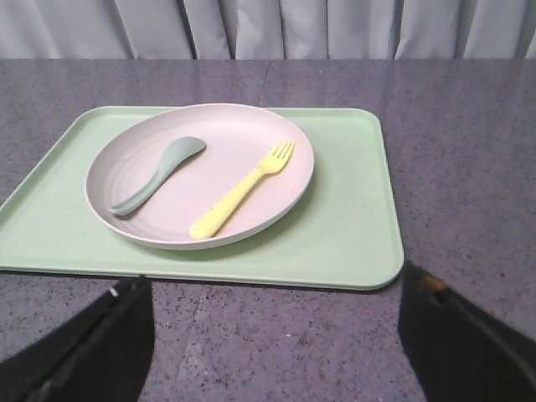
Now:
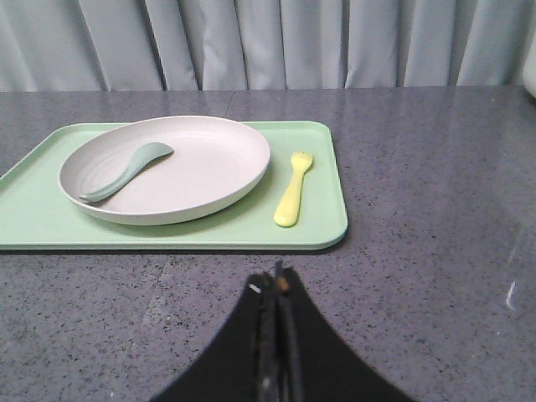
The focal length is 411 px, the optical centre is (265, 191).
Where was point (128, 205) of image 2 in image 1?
[159, 219]
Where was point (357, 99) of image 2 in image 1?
[409, 75]
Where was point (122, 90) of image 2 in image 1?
[149, 59]
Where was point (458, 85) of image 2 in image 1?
[528, 57]
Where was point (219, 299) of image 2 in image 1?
[259, 350]
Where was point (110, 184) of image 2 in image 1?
[139, 191]
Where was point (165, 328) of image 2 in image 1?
[203, 386]
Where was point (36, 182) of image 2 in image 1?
[63, 182]
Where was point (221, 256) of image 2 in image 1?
[260, 290]
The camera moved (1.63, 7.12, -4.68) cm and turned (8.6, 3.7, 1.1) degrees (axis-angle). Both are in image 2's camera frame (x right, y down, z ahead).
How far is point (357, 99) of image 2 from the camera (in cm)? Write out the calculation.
In image 1: (409, 75)
Lens distortion: small
Corrected for the turn = (409, 75) rotated by (-8.6, -3.7, -1.1) degrees = (374, 139)
Disparity in y = 139 - 99 = 40 px
Pixels from centre = 139 - 191 = -52 px
Depth = (focal length * move down - pixels from centre * move ahead) / disparity = (411 * 7.12 - (-52) * (-4.68)) / 40 = (2926.32 - 243.36) / 40 = 2682.96 / 40 = 67.1 cm
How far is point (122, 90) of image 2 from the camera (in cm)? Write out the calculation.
In image 1: (149, 59)
Lens distortion: small
Corrected for the turn = (149, 59) rotated by (-8.6, -3.7, -1.1) degrees = (123, 125)
Disparity in y = 125 - 90 = 35 px
Pixels from centre = 125 - 191 = -66 px
Depth = (focal length * move down - pixels from centre * move ahead) / disparity = (411 * 7.12 - (-66) * (-4.68)) / 35 = (2926.32 - 308.88) / 35 = 2617.44 / 35 = 74.8 cm
